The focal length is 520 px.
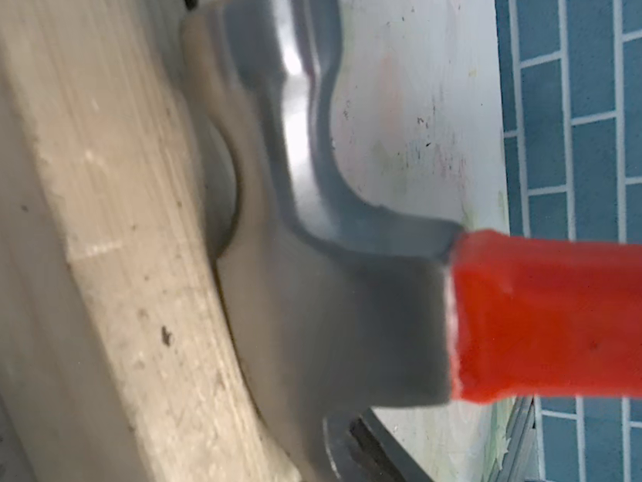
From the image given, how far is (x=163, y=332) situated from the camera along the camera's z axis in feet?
0.254

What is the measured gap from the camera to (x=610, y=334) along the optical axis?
3.30 inches

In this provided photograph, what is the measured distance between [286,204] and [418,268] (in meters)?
0.022

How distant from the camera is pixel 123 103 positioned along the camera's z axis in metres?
0.074

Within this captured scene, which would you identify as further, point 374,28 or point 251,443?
point 374,28

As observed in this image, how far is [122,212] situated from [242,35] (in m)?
0.031

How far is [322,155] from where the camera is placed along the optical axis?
89 millimetres

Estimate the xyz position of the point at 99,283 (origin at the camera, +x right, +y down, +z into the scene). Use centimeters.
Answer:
(-3.1, 0.6, 6.8)

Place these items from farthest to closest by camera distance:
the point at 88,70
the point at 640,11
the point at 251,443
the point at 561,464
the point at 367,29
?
the point at 561,464 → the point at 640,11 → the point at 367,29 → the point at 251,443 → the point at 88,70

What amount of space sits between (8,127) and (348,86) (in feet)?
0.679

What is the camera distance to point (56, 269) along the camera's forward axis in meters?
0.065

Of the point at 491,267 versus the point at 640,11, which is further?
the point at 640,11

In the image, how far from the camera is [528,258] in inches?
3.42

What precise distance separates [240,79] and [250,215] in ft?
0.066

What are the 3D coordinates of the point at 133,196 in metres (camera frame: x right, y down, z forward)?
(-0.029, -0.006, 0.074)

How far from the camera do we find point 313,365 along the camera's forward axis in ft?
0.302

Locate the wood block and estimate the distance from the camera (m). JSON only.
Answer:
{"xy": [106, 178], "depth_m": 0.070}

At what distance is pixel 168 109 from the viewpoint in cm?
8.3
